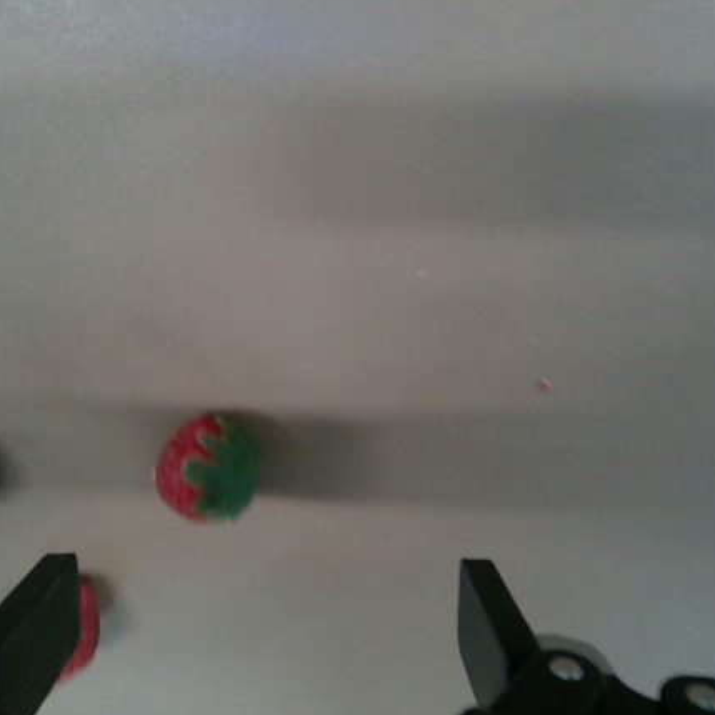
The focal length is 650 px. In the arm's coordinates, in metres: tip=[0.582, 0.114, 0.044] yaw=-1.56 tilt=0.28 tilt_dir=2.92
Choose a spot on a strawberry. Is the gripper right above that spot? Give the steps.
Strawberry: at (207, 465)
Going straight down, the gripper lands at: (292, 462)
Error right in the picture ≈ -0.022 m
Error up in the picture ≈ 0.013 m
Picture right, in the arm's axes = (cos(yaw), sin(yaw)) = (cos(-1.56), sin(-1.56)) = (0.011, -1.000)
Picture up, in the arm's axes = (-sin(yaw), cos(yaw)) = (1.000, 0.011)
Move = error right × picture right + error up × picture up = -0.022 × (0.011, -1.000) + 0.013 × (1.000, 0.011) = (0.013, 0.022) m
Target = tip + move = (0.582, 0.114) + (0.013, 0.022) = (0.595, 0.136) m
Length of the move = √(0.013² + 0.022²) = 0.026 m
Lined up (within 0.02 m)? 0.026 ≥ 0.02, so no
